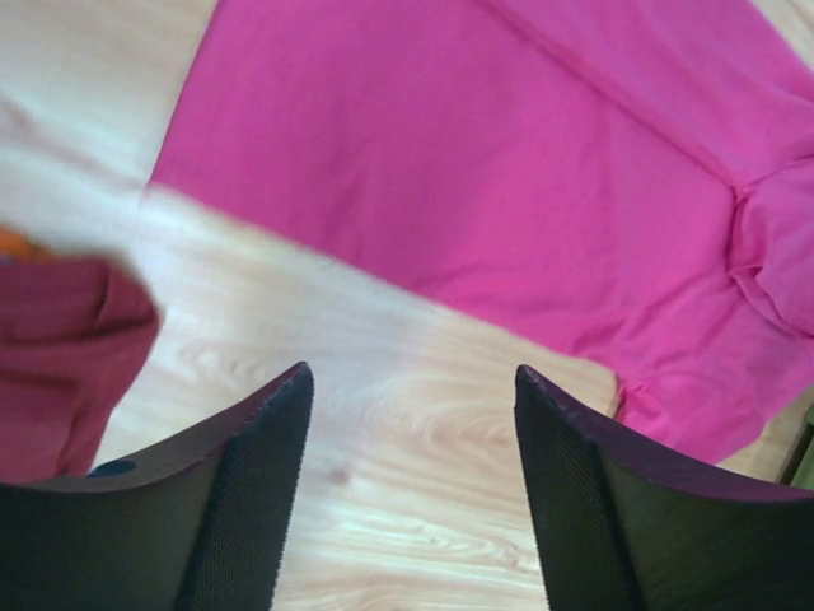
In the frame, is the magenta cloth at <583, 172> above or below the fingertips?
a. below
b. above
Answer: b. above
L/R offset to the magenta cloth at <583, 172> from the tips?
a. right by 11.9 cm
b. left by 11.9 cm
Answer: a. right by 11.9 cm
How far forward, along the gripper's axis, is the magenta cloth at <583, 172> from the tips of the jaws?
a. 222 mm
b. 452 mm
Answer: a. 222 mm
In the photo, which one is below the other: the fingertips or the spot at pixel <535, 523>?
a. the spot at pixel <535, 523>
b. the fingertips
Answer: a. the spot at pixel <535, 523>
